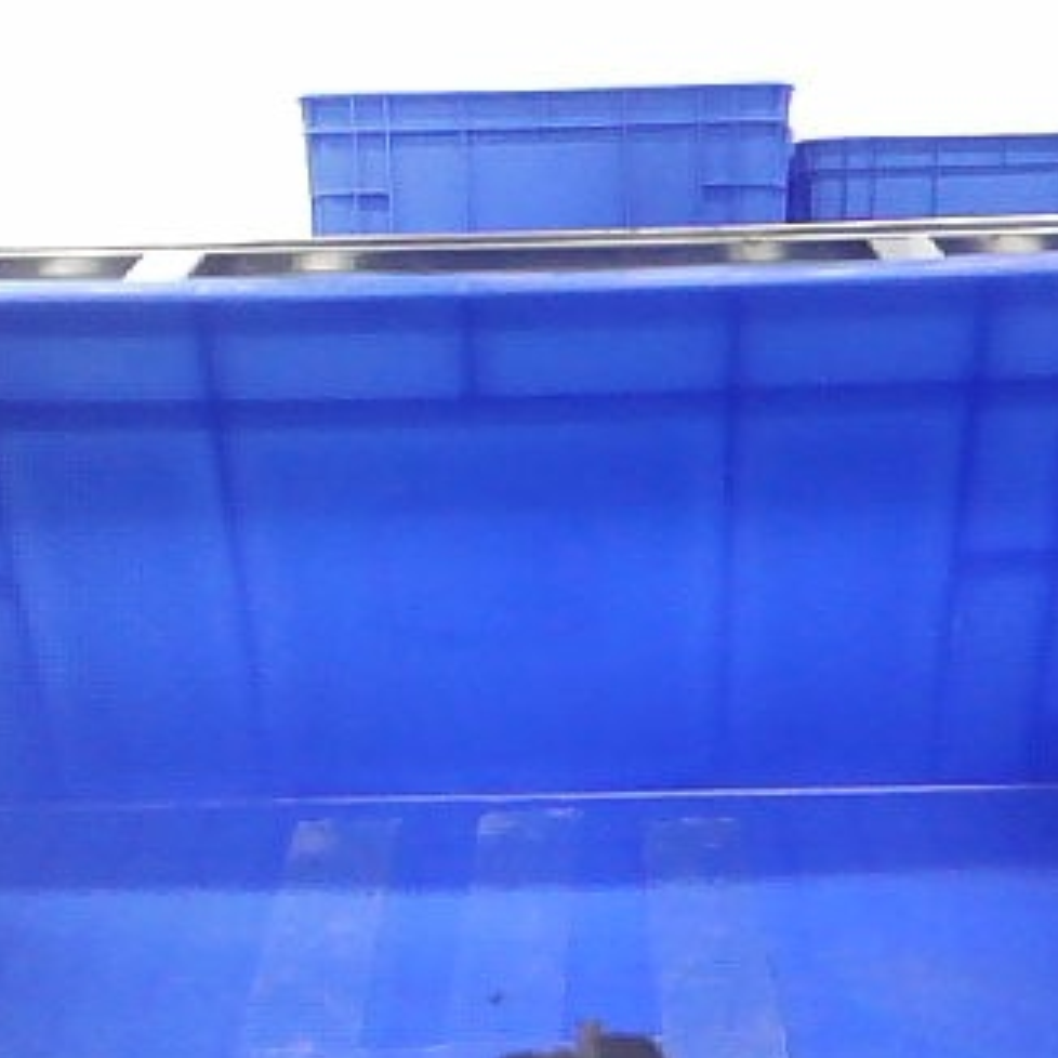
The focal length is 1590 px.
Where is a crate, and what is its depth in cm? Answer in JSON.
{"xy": [657, 150], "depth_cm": 119.9}
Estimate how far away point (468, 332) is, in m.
0.403
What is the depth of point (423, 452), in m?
0.419
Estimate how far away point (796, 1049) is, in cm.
38.0
